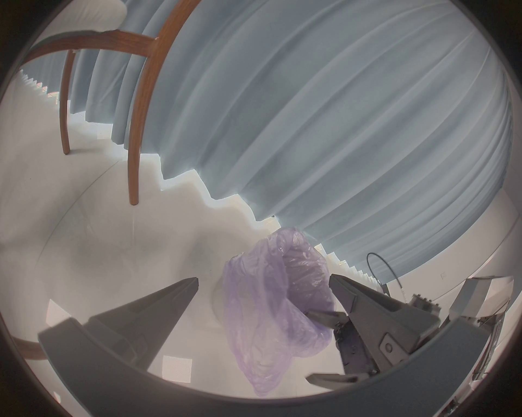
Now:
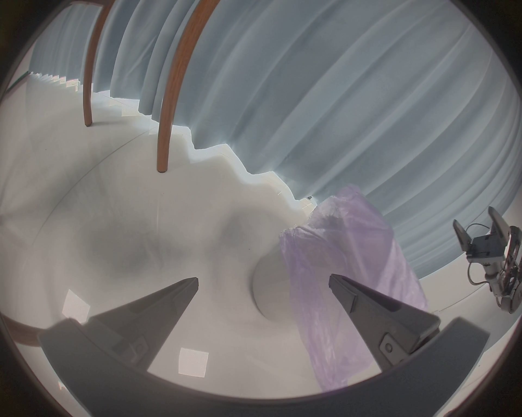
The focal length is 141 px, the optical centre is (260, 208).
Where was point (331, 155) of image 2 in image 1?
[287, 184]
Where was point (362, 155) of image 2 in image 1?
[319, 180]
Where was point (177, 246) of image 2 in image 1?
[151, 270]
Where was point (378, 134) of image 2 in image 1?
[334, 163]
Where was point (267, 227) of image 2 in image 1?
[228, 249]
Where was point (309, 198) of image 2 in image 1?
[272, 216]
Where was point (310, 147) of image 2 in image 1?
[269, 175]
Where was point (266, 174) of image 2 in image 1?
[230, 197]
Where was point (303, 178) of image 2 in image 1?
[263, 202]
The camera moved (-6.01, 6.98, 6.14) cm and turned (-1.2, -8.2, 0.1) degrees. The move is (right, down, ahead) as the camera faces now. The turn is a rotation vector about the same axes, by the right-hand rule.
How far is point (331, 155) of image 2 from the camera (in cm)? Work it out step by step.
Match in image 1: (287, 184)
Lens distortion: too large to triangulate
Depth by eye ≈ 39.8 cm
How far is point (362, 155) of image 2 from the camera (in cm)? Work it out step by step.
Match in image 1: (319, 180)
Lens distortion: too large to triangulate
Depth by eye ≈ 42.0 cm
